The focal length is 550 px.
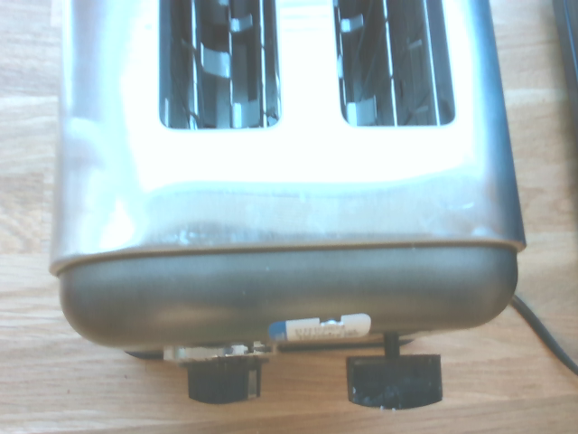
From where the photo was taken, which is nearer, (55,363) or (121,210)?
(121,210)

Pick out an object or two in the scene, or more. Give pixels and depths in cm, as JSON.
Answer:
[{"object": "blue-and-white label", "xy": [321, 328], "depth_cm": 17.2}]

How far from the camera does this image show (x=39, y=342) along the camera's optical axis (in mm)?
319

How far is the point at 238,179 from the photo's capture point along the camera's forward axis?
16.5 centimetres

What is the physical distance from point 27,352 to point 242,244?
0.219 metres

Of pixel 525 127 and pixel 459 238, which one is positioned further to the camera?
pixel 525 127

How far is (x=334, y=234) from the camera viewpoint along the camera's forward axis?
163 mm

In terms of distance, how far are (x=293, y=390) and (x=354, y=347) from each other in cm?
4.4

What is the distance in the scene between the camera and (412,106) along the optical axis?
0.209m

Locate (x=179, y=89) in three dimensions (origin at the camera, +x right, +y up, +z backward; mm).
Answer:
(-40, 45, -201)

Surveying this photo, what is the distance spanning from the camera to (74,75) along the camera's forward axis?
0.176 meters

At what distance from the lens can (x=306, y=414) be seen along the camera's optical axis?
1.051 ft

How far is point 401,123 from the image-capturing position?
22.1cm

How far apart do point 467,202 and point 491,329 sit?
0.664 ft

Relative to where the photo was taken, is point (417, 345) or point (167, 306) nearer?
point (167, 306)

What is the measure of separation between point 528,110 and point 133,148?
0.308m

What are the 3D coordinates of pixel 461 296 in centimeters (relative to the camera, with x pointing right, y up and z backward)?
(5.3, -2.6, -17.2)

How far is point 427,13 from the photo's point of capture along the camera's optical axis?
196 mm
